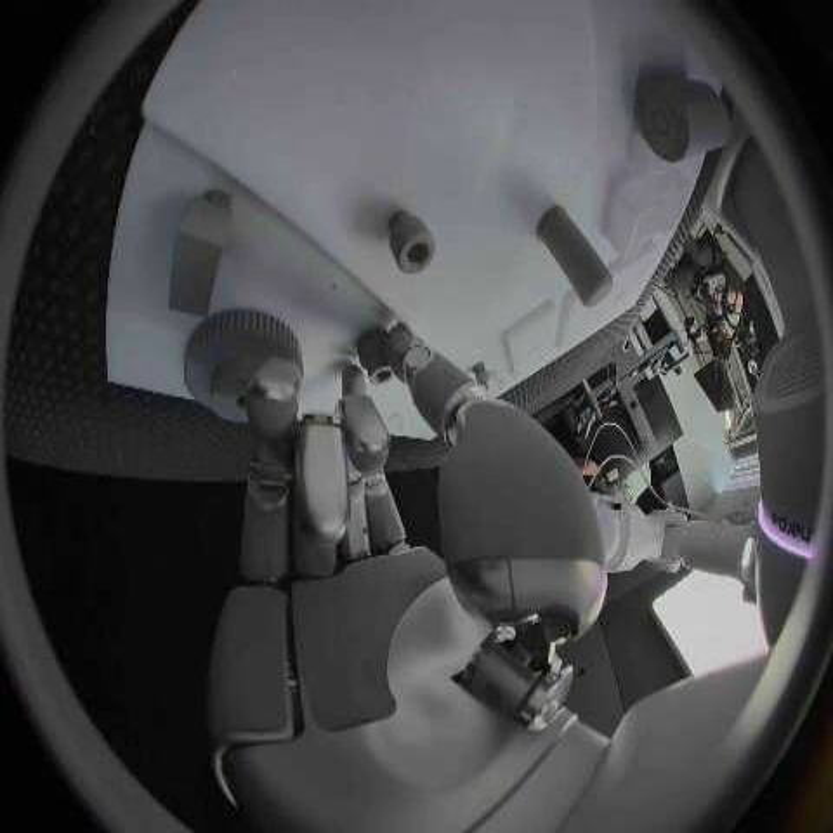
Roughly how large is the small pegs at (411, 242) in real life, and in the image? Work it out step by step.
True size ≈ 1.6 cm
Edge pixels: (411, 214), (411, 273)
Apparent size = 273 - 214 = 59 px
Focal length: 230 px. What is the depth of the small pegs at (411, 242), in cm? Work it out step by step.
Depth = focal length * true size / apparent size = 230 * 1.6 / 59 = 6.2 cm
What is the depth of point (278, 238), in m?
0.067
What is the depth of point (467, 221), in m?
0.078
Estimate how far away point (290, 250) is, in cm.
7.3
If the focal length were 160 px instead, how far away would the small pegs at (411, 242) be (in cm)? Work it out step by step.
Depth = focal length * true size / apparent size = 160 * 1.6 / 59 = 4.3 cm
